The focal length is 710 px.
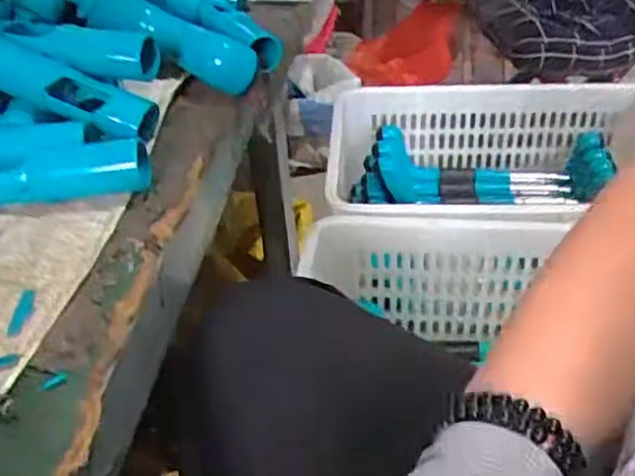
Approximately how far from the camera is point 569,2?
1.318m

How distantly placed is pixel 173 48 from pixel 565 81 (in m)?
0.831

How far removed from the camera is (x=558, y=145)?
1193 mm

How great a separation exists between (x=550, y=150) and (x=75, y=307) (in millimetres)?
1015

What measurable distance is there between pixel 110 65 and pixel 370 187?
78.3 cm

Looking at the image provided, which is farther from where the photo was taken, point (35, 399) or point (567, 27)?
point (567, 27)

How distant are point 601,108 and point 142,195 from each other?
971 millimetres

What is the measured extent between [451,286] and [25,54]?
0.625 metres

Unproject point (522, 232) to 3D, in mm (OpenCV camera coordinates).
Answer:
(247, -7, 843)

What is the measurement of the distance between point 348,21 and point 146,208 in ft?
5.900

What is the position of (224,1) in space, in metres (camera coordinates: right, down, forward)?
(-0.076, -0.194, 0.589)

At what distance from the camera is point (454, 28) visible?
1.754 m

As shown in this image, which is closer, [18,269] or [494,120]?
[18,269]

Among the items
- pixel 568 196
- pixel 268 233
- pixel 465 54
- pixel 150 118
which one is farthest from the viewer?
pixel 465 54

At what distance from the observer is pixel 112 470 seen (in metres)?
0.320

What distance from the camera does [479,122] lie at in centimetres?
117.8

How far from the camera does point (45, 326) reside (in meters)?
0.326

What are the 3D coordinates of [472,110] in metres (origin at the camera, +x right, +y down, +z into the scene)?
(0.255, -0.210, 1.160)

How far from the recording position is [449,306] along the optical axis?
94.4cm

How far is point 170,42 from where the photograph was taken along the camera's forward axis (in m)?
0.513

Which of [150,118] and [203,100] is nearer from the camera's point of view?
[150,118]

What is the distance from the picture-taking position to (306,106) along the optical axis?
1430 mm

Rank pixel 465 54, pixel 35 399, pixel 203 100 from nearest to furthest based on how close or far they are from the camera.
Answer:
pixel 35 399
pixel 203 100
pixel 465 54
